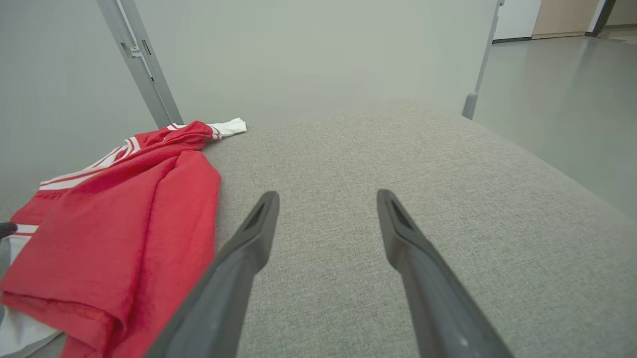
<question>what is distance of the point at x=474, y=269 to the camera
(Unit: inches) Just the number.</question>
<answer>7</answer>
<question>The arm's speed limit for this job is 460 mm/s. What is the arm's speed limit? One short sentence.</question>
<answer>The arm's speed limit is 460 mm/s.</answer>
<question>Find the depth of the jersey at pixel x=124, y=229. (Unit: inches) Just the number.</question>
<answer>8</answer>
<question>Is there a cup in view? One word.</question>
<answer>No</answer>
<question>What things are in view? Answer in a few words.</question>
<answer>Red and white cloth, grey surface, pale panels, gripper fingers, floor.</answer>
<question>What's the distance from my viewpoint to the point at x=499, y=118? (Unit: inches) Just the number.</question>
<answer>65</answer>
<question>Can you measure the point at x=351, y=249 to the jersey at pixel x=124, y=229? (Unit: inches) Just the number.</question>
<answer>7</answer>
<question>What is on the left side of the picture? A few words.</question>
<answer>A red cloth with white stripes.</answer>
